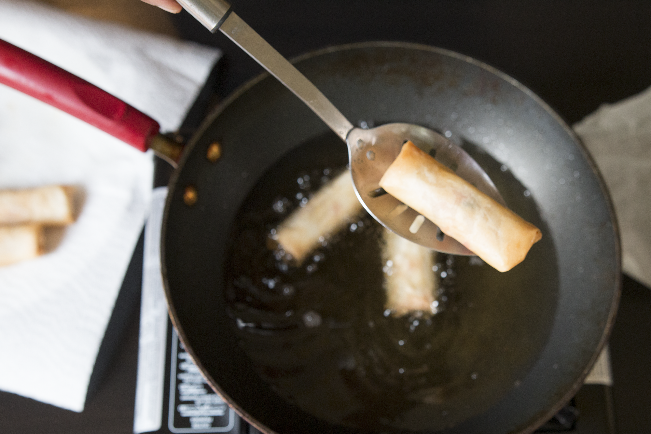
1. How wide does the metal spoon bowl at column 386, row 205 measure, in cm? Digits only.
6.0
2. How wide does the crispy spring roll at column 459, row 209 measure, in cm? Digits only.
3.0
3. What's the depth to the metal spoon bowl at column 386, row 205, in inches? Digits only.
13.3
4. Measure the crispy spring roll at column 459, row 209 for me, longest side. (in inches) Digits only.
3.5
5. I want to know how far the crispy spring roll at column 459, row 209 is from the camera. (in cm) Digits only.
32.0
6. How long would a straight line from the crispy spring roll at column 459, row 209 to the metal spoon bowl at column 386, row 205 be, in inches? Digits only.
1.7
